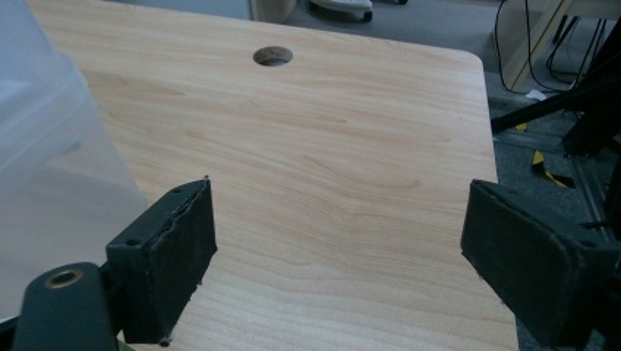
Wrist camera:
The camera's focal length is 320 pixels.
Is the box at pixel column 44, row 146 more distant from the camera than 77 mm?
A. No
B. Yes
B
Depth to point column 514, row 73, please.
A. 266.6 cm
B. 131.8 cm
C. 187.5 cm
B
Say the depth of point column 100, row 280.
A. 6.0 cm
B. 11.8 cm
A
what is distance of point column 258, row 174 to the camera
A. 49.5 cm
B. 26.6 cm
B
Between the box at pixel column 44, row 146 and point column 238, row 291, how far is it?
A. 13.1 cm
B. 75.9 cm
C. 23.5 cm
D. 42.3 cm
A
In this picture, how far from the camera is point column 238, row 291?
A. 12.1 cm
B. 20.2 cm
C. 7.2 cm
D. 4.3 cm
B
